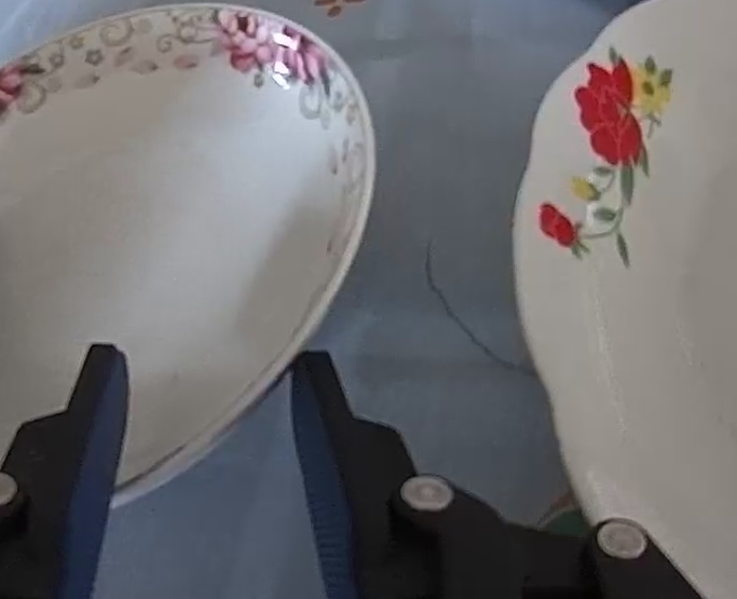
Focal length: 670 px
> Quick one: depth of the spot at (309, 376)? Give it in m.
0.106
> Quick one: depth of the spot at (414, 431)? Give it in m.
0.135
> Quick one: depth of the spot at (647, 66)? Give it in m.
0.146
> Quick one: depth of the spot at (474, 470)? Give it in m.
0.128
